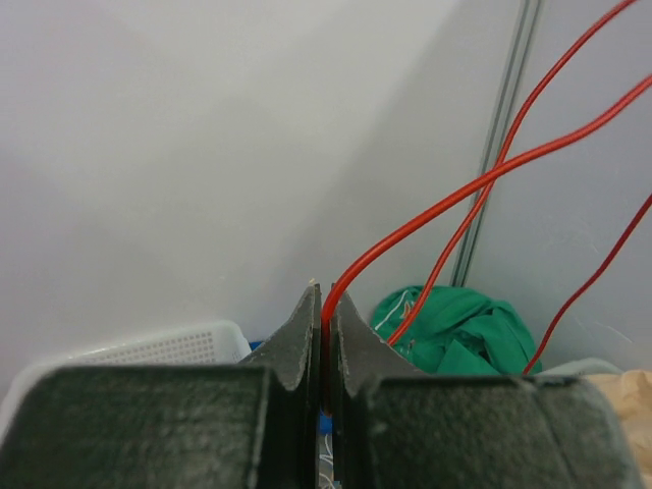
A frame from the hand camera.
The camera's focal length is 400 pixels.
(1) Tell me how far into the scene point (121, 254) sits, measured from the camera.
Options: 11.7 inches | 49.8 inches | 5.7 inches | 24.2 inches
Solution: 24.2 inches
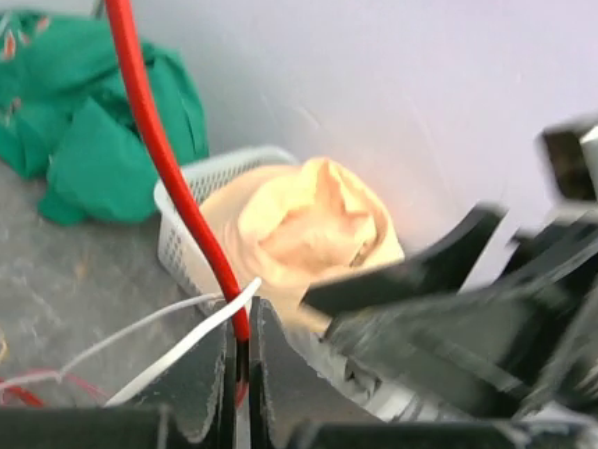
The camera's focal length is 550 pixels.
(2) Tell me how far into the scene point (512, 17) sits, measured from the camera.
Options: 37.9 inches | 23.4 inches
Solution: 23.4 inches
